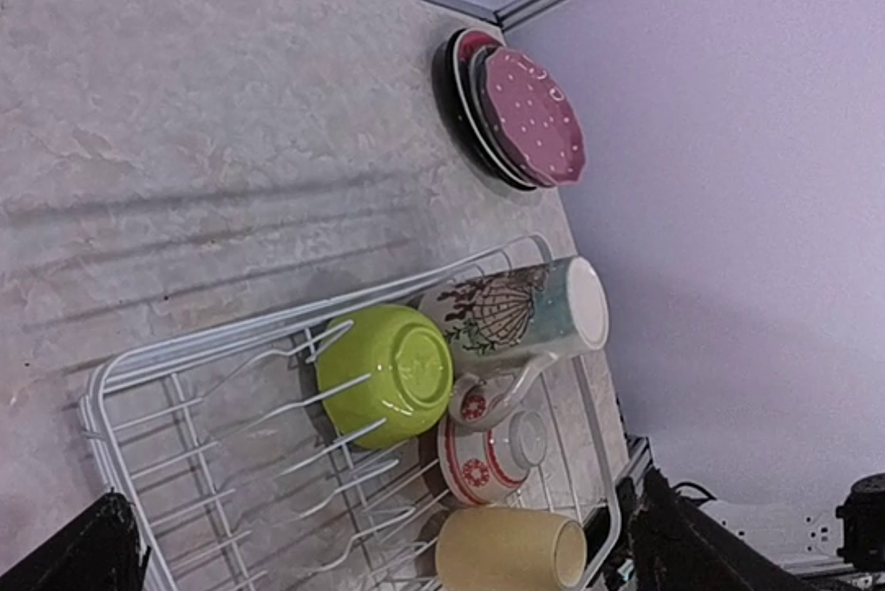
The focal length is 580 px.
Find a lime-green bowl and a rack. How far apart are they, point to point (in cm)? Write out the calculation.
Lime-green bowl: at (395, 344), depth: about 39.1 cm
Rack: at (278, 526), depth: about 36.2 cm
Gap in the image plane: about 14.9 cm
Depth gap = 39.1 - 36.2 = 2.9 cm
Straight-line distance = sqrt(gap in the image plane^2 + depth gap^2) = sqrt(14.9^2 + 2.9^2) = 15.2 cm
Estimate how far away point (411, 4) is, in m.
0.680
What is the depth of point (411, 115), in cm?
60.7
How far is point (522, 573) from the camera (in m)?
0.368
